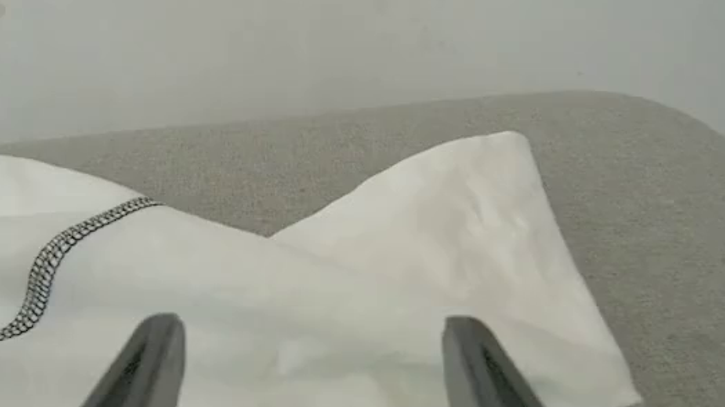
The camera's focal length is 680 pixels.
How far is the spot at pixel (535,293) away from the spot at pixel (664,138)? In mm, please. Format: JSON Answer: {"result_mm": 190}
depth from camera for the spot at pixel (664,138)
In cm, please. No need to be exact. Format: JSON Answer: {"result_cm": 38}
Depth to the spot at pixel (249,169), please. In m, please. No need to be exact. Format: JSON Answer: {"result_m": 0.34}
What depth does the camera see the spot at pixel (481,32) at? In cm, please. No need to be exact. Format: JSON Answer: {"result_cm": 52}
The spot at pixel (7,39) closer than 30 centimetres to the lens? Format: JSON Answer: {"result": false}
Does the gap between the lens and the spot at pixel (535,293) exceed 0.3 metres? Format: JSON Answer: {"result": false}
